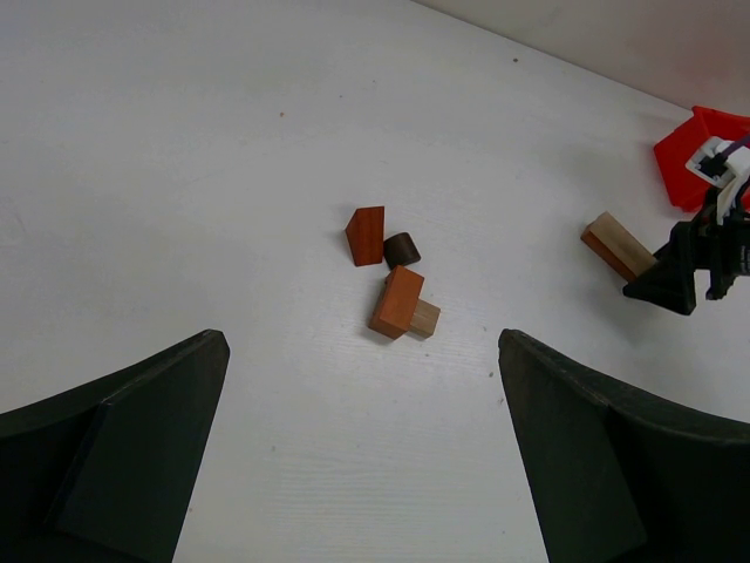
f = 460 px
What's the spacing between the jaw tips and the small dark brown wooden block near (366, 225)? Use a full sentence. The straight-line distance between the gripper tips and the small dark brown wooden block near (366, 225) is 11 inches.
